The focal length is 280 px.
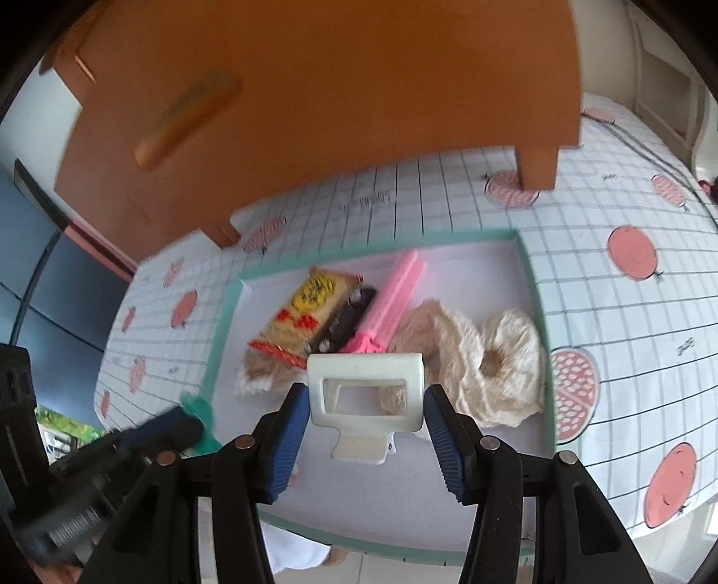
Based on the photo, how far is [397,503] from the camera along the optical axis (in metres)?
0.158

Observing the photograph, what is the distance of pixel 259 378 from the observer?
0.644ft

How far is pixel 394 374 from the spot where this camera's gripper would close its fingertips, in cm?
2.6

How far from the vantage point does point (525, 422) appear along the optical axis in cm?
15.5

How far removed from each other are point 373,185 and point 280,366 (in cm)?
25.8

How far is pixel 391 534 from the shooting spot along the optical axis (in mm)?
145

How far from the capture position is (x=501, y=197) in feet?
0.869

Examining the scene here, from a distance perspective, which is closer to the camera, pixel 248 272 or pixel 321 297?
pixel 321 297

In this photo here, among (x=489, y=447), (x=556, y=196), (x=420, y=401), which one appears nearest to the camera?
(x=489, y=447)

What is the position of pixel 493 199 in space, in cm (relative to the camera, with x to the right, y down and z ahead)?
(15.0, -11.8, 26.8)

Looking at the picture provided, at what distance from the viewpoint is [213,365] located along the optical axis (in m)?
0.252

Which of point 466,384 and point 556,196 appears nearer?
point 466,384

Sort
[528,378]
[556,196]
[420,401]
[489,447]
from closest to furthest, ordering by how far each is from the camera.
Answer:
1. [489,447]
2. [420,401]
3. [528,378]
4. [556,196]

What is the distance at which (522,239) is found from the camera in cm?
20.3

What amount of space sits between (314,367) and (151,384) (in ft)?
1.103

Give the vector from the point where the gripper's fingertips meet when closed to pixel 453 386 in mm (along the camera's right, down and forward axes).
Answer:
(56, 12, 27)

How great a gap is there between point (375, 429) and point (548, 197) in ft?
0.998

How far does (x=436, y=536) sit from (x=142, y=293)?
61.1 cm

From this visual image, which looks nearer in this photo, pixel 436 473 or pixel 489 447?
pixel 489 447

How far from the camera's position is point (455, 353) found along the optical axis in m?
0.161

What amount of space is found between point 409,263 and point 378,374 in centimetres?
13.4

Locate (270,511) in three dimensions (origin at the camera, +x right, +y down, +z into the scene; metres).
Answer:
(-0.071, 0.166, 0.170)

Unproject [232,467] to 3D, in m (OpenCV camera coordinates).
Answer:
(-0.035, 0.045, 0.062)

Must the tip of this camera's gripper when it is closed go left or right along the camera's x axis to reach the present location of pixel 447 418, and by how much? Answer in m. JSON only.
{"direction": "right", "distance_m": 0.029}

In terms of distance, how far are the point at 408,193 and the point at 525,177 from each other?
14.3cm

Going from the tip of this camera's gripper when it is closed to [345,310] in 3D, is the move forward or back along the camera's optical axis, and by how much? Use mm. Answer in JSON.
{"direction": "forward", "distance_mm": 75}

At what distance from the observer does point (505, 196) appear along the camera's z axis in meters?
0.264
